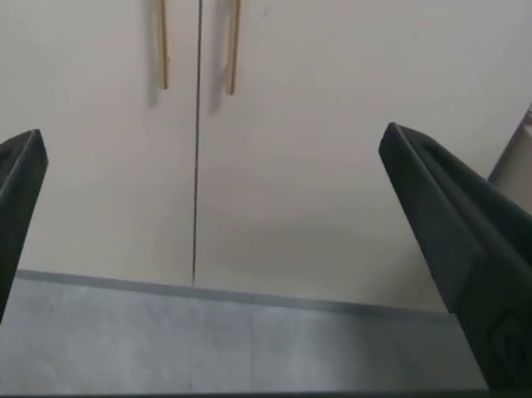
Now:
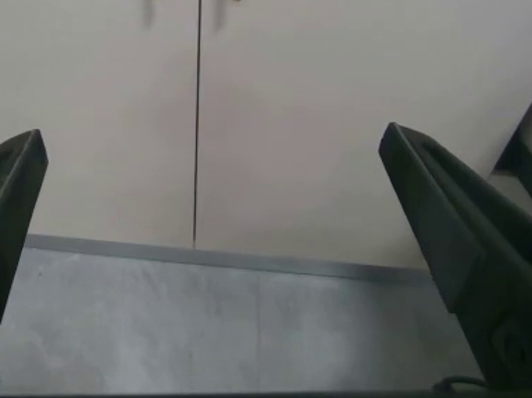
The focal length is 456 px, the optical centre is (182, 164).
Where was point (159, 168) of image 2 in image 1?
[161, 220]
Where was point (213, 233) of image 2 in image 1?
[212, 270]
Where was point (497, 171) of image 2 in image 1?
hidden
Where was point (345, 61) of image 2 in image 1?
[326, 138]
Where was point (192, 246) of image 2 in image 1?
[191, 284]
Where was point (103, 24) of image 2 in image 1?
[113, 105]
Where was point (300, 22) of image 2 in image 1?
[286, 107]
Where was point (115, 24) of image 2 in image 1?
[124, 106]
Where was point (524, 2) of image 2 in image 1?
[481, 94]
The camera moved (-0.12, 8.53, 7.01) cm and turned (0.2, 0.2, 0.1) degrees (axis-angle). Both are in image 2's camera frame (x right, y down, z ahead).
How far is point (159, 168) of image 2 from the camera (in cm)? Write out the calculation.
Match in image 1: (161, 220)
Lens distortion: small
Corrected for the turn = (161, 220) rotated by (-0.2, -0.2, -0.1) degrees = (159, 222)
Parallax in y = 222 - 168 = 54 px
Pixels from centre = 222 - 164 = 58 px
Depth = (focal length * move down - pixels from centre * move ahead) / parallax = (456 * 8.53 - 58 * 7.01) / 54 = (3889.68 - 406.58) / 54 = 3483.1 / 54 = 64.5 cm
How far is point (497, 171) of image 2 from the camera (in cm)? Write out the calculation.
Match in image 1: hidden, so can't triangulate
Depth ≈ 61.0 cm
